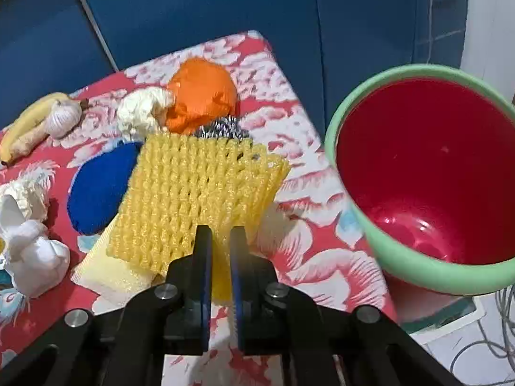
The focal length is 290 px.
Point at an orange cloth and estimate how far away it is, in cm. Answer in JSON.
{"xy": [202, 86], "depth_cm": 25.5}
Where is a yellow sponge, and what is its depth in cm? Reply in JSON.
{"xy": [187, 182], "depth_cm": 14.5}
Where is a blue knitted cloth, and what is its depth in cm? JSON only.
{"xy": [99, 184], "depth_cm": 21.4}
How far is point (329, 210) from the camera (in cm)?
17.7
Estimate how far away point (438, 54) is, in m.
0.793
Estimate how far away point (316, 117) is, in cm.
79.4
